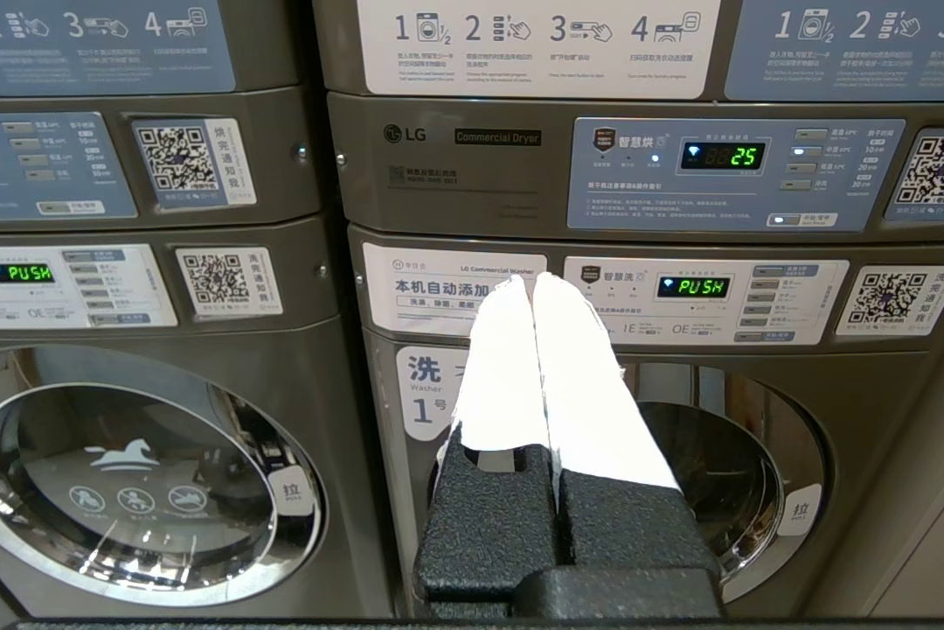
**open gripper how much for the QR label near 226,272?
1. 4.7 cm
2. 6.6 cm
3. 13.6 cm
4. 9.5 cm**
4

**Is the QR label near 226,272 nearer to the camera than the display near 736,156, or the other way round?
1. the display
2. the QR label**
1

